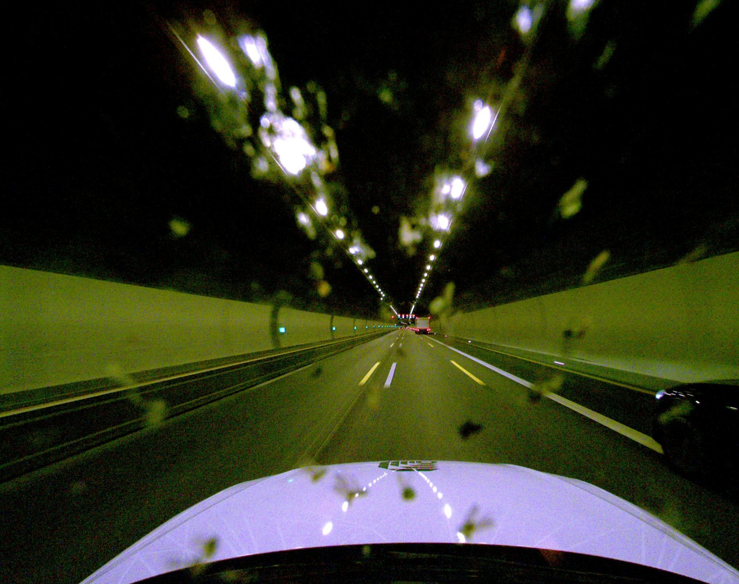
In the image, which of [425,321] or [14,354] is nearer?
[14,354]

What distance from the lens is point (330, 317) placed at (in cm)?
4503

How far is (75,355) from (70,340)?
43 centimetres

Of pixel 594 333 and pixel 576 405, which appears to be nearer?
pixel 576 405

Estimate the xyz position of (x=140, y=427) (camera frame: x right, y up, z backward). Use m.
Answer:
(-3.54, -2.10, -5.82)

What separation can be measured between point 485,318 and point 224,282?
2220 centimetres

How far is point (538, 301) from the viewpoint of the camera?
60.7 feet

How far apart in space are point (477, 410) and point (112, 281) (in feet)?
39.7

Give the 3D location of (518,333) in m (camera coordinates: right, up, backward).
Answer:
(9.68, -2.62, -22.34)

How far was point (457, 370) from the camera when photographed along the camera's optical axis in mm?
12042

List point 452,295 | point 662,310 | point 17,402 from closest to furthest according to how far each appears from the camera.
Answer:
point 17,402, point 662,310, point 452,295

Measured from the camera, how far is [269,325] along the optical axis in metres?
25.8

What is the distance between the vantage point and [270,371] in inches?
436

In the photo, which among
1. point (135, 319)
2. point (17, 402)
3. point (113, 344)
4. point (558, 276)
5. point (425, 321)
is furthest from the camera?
point (425, 321)

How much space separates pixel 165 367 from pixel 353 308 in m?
45.9

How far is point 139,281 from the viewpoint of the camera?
13.5 meters

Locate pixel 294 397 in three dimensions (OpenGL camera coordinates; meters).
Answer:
(-1.61, -2.28, -7.89)

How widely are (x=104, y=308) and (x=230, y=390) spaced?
6460mm

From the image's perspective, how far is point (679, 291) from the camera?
870cm

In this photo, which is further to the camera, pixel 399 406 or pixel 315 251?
pixel 315 251

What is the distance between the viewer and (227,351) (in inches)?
765

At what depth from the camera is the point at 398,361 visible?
15288 millimetres

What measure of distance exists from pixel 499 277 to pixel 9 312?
21584 mm
